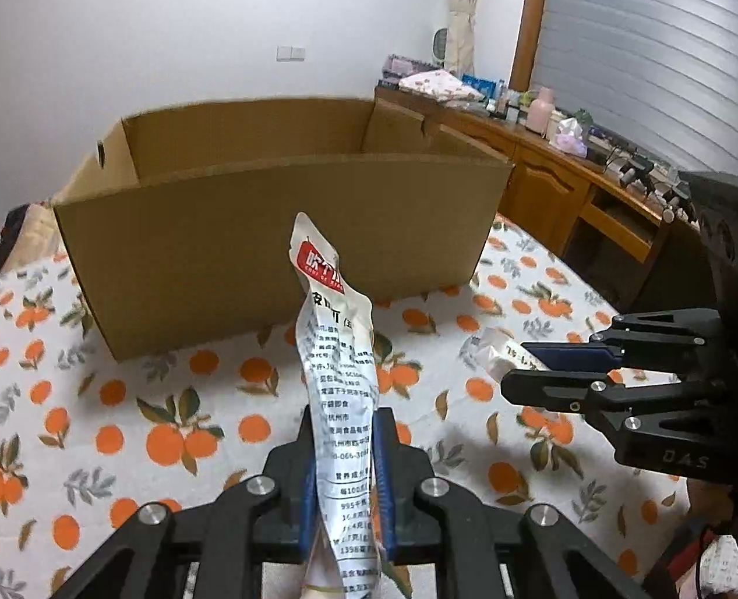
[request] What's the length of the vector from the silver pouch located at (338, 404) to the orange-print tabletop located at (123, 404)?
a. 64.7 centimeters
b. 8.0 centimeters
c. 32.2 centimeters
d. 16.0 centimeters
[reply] d
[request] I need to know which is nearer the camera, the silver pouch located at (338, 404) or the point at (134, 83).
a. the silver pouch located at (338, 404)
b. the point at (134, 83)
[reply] a
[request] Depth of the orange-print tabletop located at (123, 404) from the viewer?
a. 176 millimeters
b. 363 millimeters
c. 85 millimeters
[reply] a
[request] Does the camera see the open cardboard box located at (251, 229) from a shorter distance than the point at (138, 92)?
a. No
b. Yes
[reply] b
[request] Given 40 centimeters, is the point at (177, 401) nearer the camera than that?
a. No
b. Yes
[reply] b
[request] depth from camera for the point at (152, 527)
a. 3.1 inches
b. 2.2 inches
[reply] b
